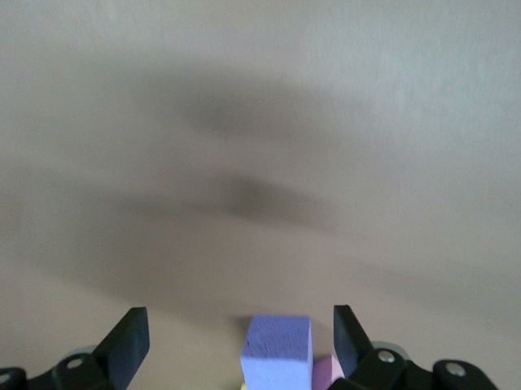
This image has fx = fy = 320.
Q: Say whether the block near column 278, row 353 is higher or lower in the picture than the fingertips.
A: Lower
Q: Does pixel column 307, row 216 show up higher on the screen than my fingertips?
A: Yes
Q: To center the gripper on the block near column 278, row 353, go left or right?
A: Right
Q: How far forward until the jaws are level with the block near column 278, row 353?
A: 100 mm
